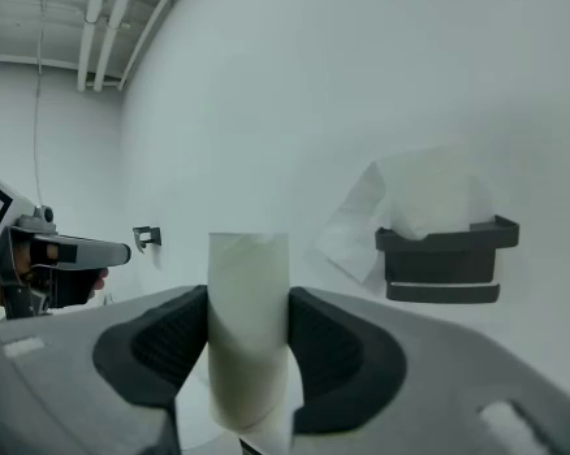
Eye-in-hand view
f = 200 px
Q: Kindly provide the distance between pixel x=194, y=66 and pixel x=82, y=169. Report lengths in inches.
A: approx. 64.6 inches
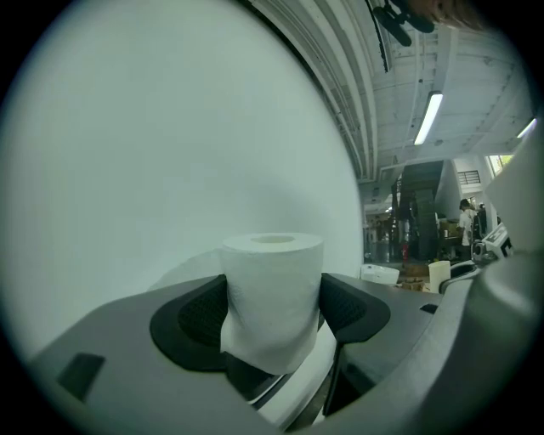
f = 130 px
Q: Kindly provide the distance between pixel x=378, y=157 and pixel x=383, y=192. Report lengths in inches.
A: approx. 66.0 inches
